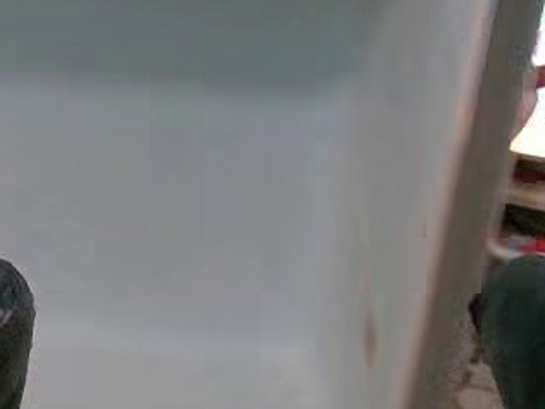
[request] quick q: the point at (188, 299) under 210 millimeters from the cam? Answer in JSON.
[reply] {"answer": false}
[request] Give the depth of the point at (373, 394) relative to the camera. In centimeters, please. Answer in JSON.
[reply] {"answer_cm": 24.2}
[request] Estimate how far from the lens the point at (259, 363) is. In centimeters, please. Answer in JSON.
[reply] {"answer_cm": 29.5}
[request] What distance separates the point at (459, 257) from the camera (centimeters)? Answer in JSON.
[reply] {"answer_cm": 21.0}
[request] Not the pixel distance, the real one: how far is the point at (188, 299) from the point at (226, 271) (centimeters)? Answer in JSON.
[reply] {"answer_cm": 2.0}
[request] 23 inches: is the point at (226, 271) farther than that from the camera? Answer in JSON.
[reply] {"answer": false}
